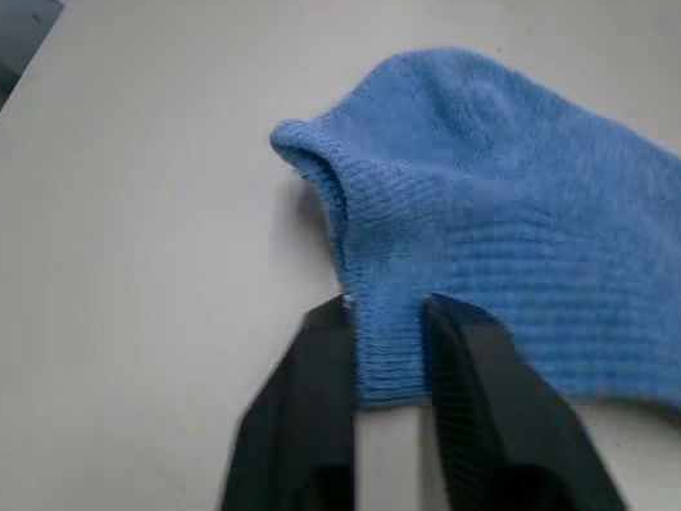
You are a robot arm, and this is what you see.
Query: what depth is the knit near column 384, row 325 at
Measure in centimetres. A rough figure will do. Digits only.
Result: 10
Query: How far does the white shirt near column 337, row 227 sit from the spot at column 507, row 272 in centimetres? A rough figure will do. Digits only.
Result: not found
